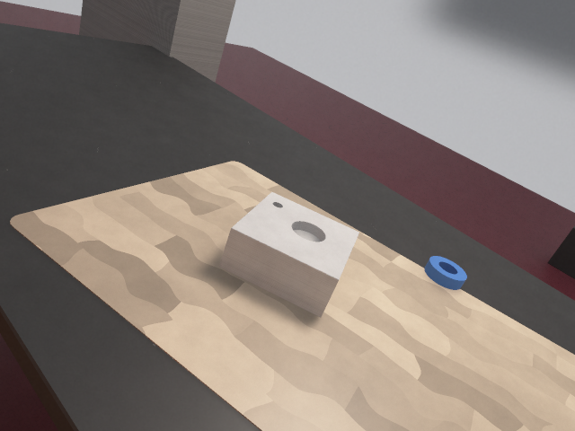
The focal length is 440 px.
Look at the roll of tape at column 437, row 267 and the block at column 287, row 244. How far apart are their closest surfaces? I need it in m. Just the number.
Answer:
0.154
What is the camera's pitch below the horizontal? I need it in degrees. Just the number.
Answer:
26
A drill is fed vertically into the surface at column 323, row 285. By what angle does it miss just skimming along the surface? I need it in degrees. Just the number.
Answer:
0
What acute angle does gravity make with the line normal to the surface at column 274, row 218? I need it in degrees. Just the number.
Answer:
0
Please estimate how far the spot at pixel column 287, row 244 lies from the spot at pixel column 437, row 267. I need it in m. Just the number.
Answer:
0.296
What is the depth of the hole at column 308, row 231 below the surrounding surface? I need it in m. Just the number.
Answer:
0.014
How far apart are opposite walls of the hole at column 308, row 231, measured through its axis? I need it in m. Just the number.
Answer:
0.048
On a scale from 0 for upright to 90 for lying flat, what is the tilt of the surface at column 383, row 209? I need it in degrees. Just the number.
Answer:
90
